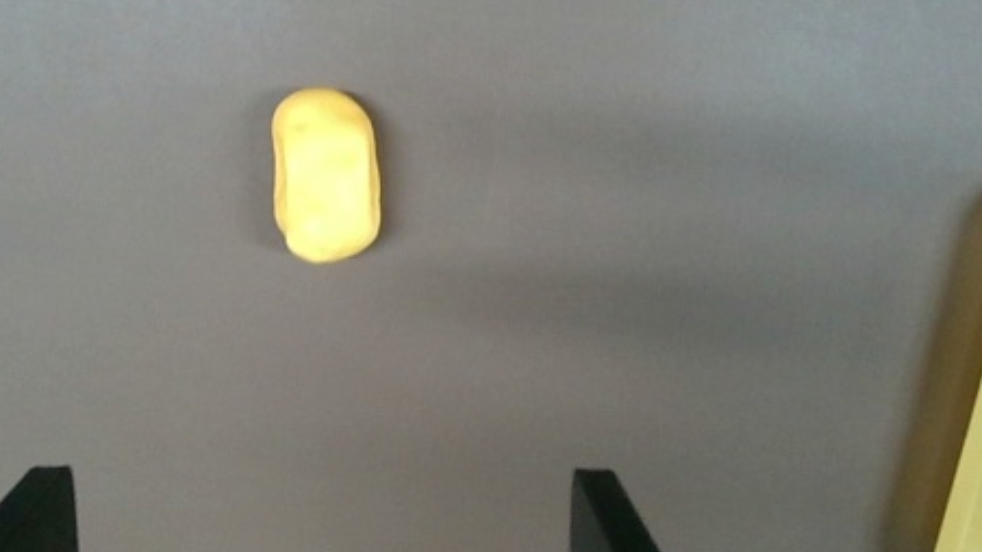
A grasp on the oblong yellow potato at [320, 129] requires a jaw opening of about 53 millimetres.
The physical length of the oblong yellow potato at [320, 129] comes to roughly 87 millimetres.
